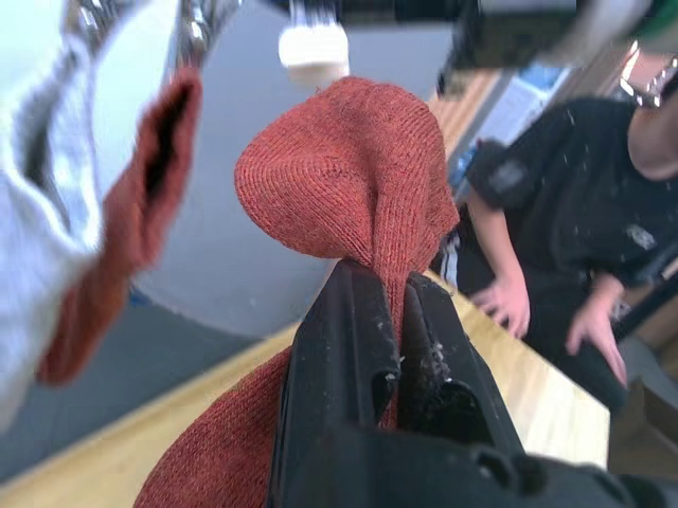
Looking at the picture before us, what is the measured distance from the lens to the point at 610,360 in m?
0.916

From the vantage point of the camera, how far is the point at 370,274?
0.266ft

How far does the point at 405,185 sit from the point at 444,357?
0.127 feet

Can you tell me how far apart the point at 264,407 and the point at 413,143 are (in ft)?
0.208

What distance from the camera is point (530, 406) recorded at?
1.569 feet

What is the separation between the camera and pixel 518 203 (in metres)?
0.876

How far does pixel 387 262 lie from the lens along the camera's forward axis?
0.271 ft

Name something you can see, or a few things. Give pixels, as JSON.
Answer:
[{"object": "rust-red sock", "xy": [118, 243]}]

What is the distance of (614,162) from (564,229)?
0.163m

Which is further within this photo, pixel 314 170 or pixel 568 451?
pixel 568 451

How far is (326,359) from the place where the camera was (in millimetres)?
61

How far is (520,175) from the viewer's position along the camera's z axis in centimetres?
85.7

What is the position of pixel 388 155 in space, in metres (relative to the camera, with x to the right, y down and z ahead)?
(0.011, -0.022, 0.091)

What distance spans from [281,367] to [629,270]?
1052 millimetres

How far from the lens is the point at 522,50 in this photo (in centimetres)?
14.8

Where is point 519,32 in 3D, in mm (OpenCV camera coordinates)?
(62, -75, 139)
